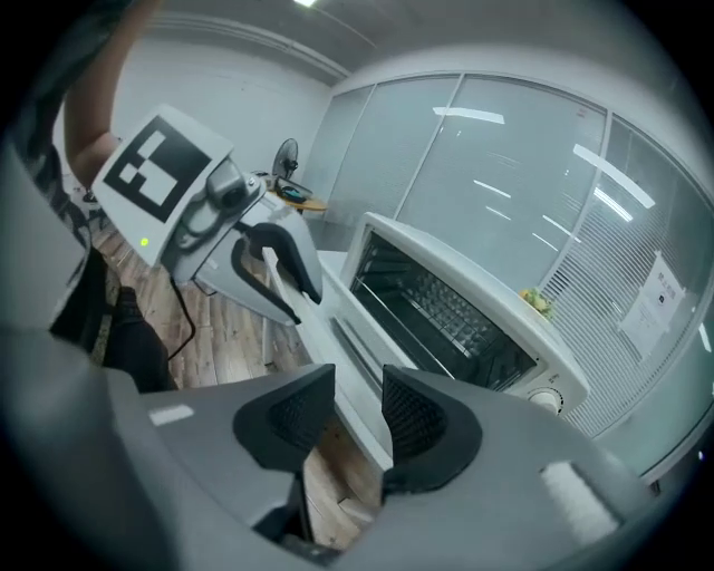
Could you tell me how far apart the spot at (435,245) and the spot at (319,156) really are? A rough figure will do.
276 cm.
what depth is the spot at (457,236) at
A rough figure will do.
98 cm.
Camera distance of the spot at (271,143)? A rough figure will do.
203 cm.
